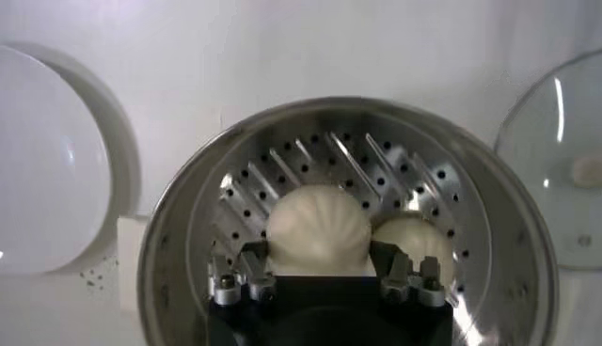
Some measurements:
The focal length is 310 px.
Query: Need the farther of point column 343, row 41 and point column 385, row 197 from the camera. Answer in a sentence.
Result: As for point column 343, row 41 and point column 385, row 197, the farther away is point column 343, row 41.
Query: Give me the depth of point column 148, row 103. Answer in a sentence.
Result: In this image, the depth of point column 148, row 103 is roughly 0.413 meters.
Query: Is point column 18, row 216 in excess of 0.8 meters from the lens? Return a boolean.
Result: false
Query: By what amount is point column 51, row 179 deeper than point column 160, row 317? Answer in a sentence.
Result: The offset in depth of point column 51, row 179 relative to point column 160, row 317 is 0.198 meters.
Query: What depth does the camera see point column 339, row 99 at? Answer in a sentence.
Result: The distance between the lens and point column 339, row 99 is 0.193 meters.
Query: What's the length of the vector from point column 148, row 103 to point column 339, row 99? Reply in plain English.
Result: Straight-line distance, point column 148, row 103 to point column 339, row 99: 0.324 meters.
